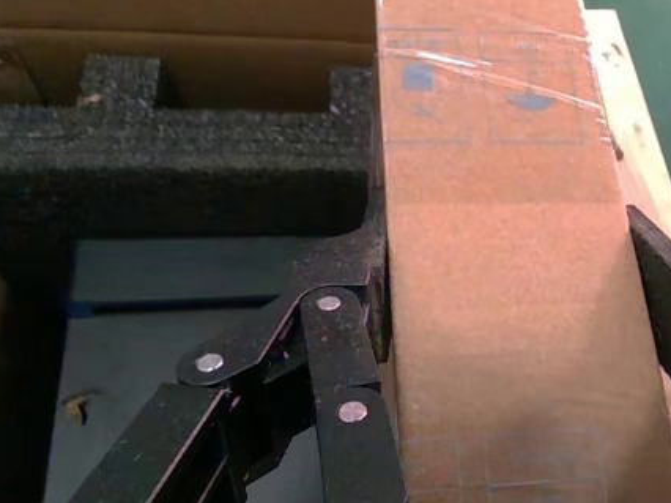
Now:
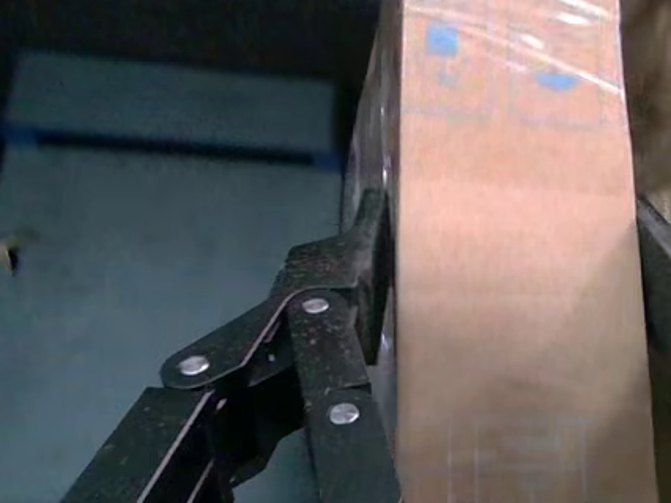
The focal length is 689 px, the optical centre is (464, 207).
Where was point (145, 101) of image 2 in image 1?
[182, 270]
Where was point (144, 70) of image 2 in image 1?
[180, 245]
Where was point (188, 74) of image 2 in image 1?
[215, 245]
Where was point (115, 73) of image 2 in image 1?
[157, 250]
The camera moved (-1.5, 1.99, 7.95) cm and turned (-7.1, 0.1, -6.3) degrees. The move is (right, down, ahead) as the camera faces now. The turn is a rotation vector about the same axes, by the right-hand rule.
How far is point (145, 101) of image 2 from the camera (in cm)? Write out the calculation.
Same point in image 1: (182, 270)
Lens distortion: small
Corrected for the turn = (182, 270) rotated by (7.1, -0.1, 6.3) degrees = (180, 153)
Parallax in y = 153 − 101 = 52 px
Pixels from centre = 153 − 207 = -54 px
Depth = (focal length × move down − pixels from centre × move ahead) / parallax = (689 × 1.99 − (-54) × 7.95) / 52 = (1371.11 − (-429.3)) / 52 = 1800.41 / 52 = 34.6 cm
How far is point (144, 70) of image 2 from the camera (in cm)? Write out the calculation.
Same point in image 1: (180, 245)
Lens distortion: small
Corrected for the turn = (180, 245) rotated by (7.1, -0.1, 6.3) degrees = (180, 128)
Parallax in y = 128 − 70 = 58 px
Pixels from centre = 128 − 207 = -79 px
Depth = (focal length × move down − pixels from centre × move ahead) / parallax = (689 × 1.99 − (-79) × 7.95) / 58 = (1371.11 − (-628.05)) / 58 = 1999.16 / 58 = 34.5 cm
